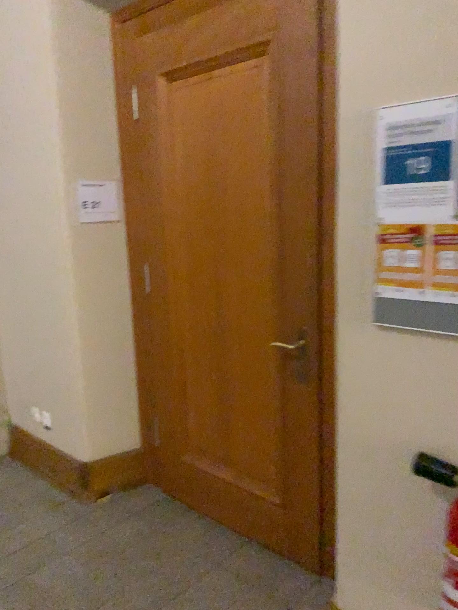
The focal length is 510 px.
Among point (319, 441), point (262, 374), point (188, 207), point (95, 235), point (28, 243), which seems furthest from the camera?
point (28, 243)

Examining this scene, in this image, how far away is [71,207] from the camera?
2.57 metres

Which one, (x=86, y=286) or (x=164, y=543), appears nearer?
(x=164, y=543)

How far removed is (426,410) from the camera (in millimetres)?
1416

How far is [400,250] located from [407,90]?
1.35 ft

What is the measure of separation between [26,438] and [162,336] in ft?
4.53

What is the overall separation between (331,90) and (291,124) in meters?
0.20

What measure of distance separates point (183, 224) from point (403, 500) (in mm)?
1531

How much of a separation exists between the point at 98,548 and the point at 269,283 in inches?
58.1

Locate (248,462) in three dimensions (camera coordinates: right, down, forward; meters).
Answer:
(0.10, 0.78, 2.40)

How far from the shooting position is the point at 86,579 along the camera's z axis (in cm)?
217

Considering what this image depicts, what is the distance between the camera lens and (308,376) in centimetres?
207

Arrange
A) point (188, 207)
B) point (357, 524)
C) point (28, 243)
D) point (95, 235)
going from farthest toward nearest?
point (28, 243), point (95, 235), point (188, 207), point (357, 524)

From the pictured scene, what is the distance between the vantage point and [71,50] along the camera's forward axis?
245 cm

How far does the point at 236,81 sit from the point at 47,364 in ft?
6.47

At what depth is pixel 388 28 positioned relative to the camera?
1.33 metres

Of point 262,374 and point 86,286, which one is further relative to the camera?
point 86,286

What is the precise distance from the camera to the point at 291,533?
227 cm

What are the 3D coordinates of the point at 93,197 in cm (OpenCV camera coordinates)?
(-70, -52, 261)

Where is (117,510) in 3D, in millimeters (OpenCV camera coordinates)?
(-586, 1118, 2670)

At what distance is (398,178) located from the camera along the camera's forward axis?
1352 mm

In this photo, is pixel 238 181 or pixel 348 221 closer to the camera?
pixel 348 221

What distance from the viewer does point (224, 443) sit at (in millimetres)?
2498
